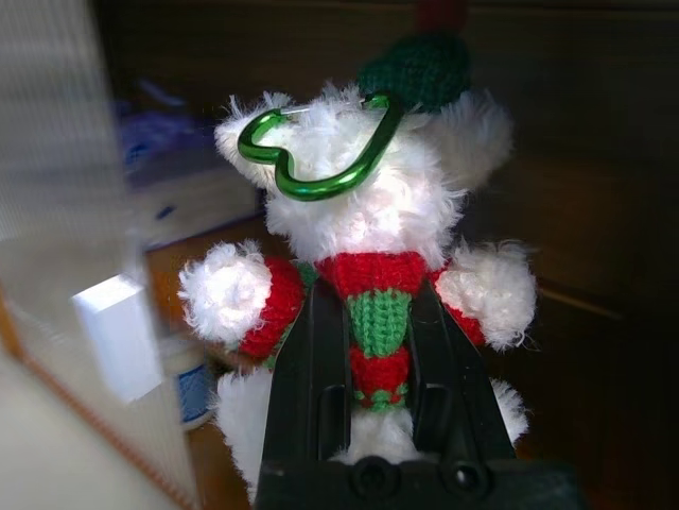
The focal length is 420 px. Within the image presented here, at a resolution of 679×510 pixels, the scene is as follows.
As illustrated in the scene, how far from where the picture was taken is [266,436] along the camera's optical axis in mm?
66

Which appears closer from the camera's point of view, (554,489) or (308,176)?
(554,489)

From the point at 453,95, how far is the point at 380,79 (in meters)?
0.02

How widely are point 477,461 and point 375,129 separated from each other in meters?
0.06

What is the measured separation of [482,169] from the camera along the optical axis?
100 mm

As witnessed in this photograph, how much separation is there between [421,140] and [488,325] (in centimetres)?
4.5

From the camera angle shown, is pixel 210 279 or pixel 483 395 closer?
pixel 483 395

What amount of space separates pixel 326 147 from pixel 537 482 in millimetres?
69

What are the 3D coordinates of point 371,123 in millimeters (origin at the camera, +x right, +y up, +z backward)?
(8, 28, -89)

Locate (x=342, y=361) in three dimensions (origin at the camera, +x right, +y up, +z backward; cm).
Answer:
(0.1, -1.8, -7.2)

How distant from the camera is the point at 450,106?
0.10m

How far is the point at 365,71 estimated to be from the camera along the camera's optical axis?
99mm

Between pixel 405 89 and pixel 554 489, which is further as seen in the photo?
pixel 405 89

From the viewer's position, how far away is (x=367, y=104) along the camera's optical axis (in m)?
0.09

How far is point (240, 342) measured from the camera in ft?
0.34

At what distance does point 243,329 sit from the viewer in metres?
0.10

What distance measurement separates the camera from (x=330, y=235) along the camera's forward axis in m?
0.09

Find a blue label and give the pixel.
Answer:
[190,383]
